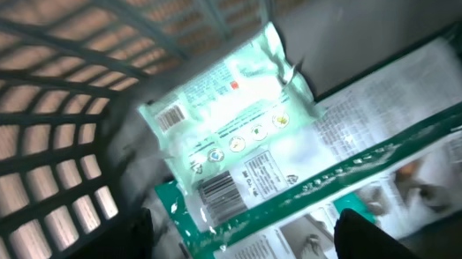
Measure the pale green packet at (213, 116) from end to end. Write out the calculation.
Real span ≈ 12.6 cm
Edges: (160, 147), (295, 69)
Span in the image = √((295 - 160)² + (147 - 69)²) = 156 px
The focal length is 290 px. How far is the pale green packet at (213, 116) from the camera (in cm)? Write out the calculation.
Depth = focal length · real span / span in the image = 290 · 12.6 / 156 = 23.4 cm
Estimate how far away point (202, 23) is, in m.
0.18
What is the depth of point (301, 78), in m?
0.23
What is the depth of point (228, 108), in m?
0.22
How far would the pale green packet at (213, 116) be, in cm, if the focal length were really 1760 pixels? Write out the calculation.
Depth = focal length · real span / span in the image = 1760 · 12.6 / 156 = 142.2 cm
